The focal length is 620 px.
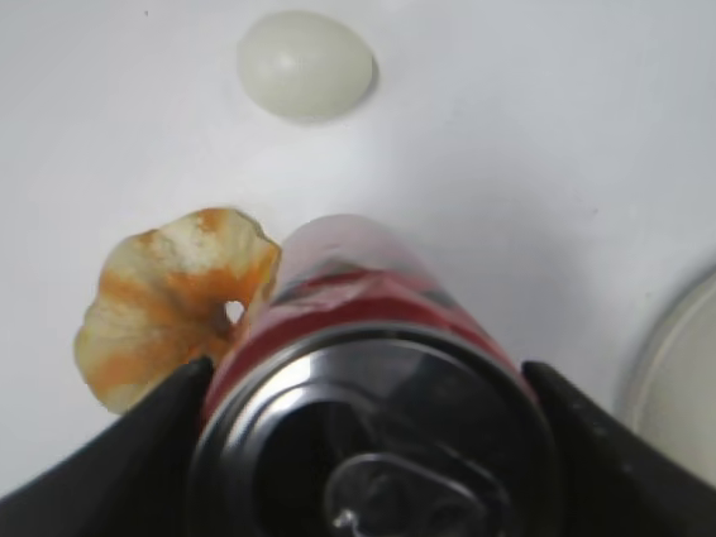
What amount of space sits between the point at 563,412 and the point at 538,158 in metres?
0.222

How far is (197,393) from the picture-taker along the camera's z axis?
10.4 centimetres

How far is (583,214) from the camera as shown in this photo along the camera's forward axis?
0.301 m

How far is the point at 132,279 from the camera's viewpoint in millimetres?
271

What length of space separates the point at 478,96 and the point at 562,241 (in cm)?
8.1

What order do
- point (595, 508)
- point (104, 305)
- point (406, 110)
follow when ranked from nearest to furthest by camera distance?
point (595, 508), point (104, 305), point (406, 110)

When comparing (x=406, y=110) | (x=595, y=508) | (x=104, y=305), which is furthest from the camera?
(x=406, y=110)

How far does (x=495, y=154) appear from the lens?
30.0cm

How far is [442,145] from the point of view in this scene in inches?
11.83

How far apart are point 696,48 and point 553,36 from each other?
66 mm

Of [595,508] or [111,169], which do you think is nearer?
[595,508]

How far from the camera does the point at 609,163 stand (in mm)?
298

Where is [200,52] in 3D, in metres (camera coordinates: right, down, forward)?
(-0.077, -0.106, 0.301)

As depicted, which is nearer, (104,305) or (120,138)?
(104,305)

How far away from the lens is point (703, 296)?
0.288 m

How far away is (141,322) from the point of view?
0.268 metres

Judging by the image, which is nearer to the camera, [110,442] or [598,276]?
[110,442]

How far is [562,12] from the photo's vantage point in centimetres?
29.3

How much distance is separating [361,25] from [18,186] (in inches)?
7.42

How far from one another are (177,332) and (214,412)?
0.195 meters

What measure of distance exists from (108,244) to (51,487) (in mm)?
254

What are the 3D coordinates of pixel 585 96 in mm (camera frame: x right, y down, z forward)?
(108, -82, 296)

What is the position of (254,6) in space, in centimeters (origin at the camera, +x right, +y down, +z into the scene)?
(-5.0, -12.7, 29.8)
